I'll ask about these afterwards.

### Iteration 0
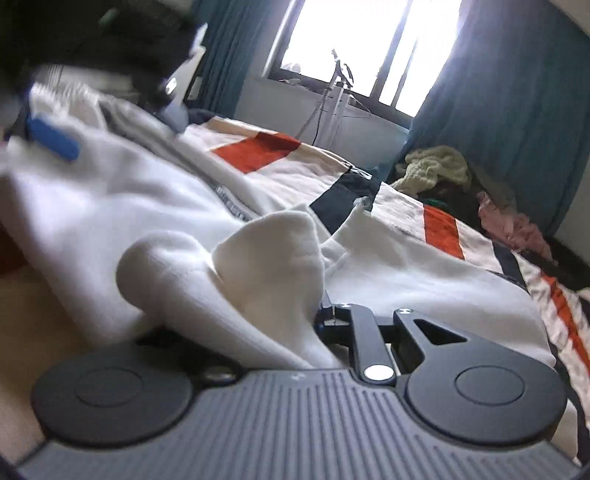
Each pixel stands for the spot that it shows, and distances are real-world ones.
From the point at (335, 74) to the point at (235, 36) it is eighty-seven centimetres.
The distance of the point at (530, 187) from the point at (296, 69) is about one hundred eighty-six centimetres.

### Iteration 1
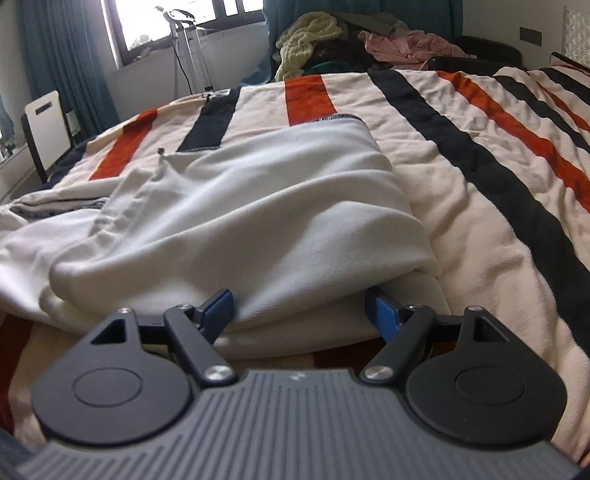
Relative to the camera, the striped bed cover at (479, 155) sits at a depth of thirty-one centimetres.
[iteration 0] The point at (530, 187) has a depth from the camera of one hundred thirty-seven centimetres.
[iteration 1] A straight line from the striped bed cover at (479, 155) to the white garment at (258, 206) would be thirty-two centimetres long.
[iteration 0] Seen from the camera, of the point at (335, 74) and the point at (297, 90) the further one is the point at (297, 90).
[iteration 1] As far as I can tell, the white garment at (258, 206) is sixteen centimetres from the camera.
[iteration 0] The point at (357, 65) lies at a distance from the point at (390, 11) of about fifty-three centimetres.
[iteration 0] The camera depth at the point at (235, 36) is one hundred fifty-six centimetres.
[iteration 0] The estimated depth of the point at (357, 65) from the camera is one hundred sixty-four centimetres.
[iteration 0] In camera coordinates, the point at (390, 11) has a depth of one hundred forty-two centimetres.
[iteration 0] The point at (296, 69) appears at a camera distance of one hundred seventy-four centimetres.
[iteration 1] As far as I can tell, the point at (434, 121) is forty-one centimetres from the camera.
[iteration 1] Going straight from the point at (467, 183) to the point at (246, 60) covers one hundred sixty-six centimetres.
